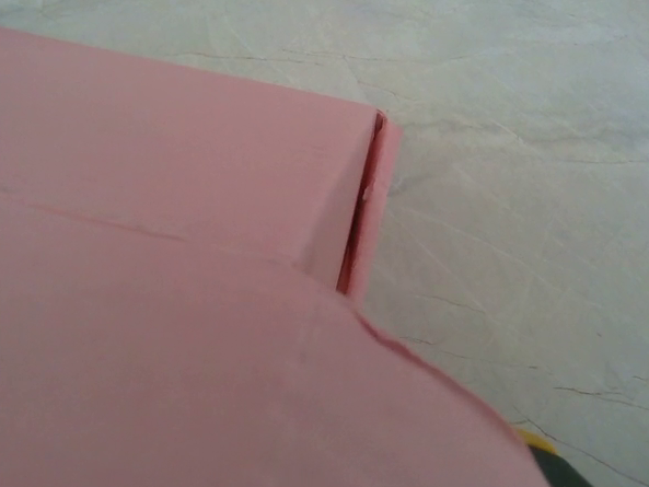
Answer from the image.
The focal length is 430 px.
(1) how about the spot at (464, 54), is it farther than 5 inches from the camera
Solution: yes
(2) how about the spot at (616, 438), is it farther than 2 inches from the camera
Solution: yes
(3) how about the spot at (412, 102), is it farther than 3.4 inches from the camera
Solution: yes
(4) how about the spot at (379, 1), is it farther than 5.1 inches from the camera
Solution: yes
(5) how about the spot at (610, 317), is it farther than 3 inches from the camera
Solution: yes
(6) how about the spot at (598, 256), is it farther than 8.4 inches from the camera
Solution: no
